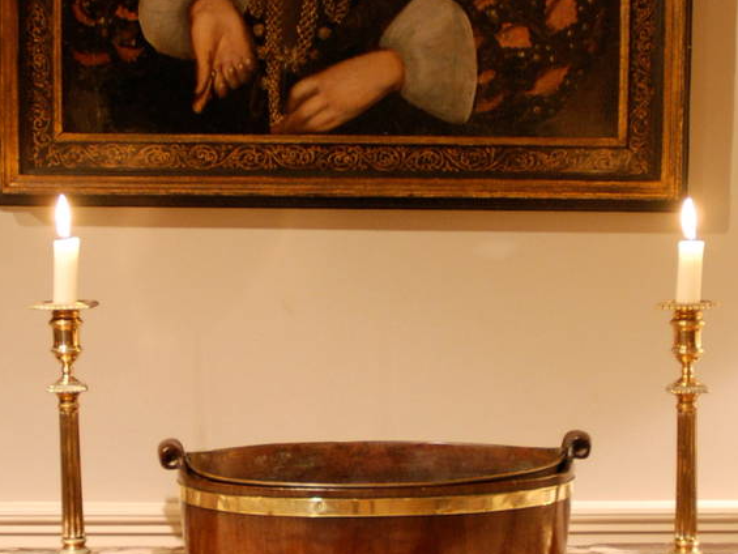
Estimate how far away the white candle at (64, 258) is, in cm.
179.2
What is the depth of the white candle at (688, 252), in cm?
180.2
